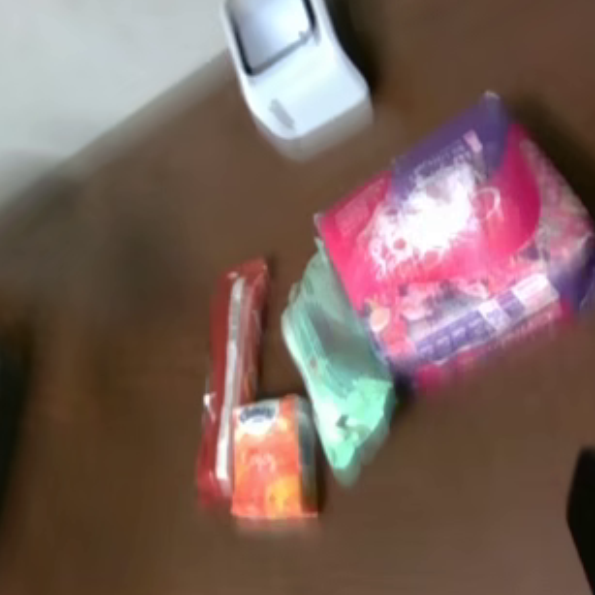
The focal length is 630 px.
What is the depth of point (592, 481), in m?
0.090
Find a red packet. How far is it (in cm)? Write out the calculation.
Position in the image: (237, 299)
Opposite edges: (215, 502), (243, 265)
Apparent span = sqrt((243 - 215)**2 + (502 - 265)**2) = 239 px
Real span ~ 17.5 cm
Distance = focal length * real span / apparent span = 630 * 17.5 / 239 = 46.1 cm
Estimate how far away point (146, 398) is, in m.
0.545
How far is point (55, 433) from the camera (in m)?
0.620
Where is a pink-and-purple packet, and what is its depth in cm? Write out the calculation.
Position in the image: (469, 254)
Opposite edges: (368, 325), (565, 185)
Apparent span = sqrt((565 - 368)**2 + (325 - 185)**2) = 242 px
Real span ~ 12.0 cm
Distance = focal length * real span / apparent span = 630 * 12.0 / 242 = 31.2 cm
